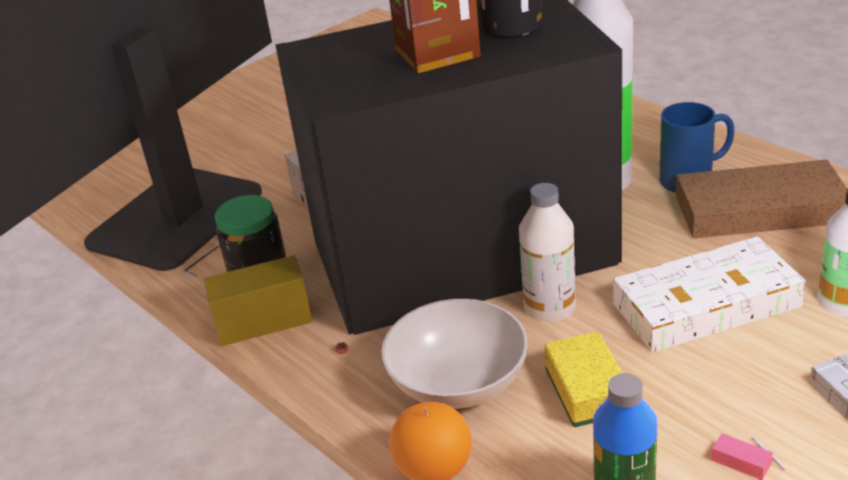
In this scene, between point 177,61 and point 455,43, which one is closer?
point 455,43

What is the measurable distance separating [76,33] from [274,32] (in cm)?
277.1

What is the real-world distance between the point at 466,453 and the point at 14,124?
642 millimetres

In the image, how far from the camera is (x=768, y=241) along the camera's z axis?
4.257 ft

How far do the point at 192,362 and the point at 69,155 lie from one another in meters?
1.223

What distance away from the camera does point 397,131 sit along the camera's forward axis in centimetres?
110.4

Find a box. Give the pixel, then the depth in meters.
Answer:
[760,198], 1.312 meters

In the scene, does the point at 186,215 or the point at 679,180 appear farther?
the point at 186,215

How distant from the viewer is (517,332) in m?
1.144

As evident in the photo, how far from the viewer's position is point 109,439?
226.0cm

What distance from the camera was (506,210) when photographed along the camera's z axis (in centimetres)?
119.8

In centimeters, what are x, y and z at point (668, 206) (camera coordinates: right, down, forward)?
(32.2, -4.4, 138.2)

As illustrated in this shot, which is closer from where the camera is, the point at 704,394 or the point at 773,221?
the point at 704,394

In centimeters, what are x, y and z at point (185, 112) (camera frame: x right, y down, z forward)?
(-39.9, -21.3, 175.6)

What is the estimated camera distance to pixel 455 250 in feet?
3.965

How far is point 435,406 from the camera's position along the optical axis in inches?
40.14

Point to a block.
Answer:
(258,300)

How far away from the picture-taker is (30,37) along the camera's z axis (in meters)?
1.198

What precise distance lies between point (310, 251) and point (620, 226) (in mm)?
406
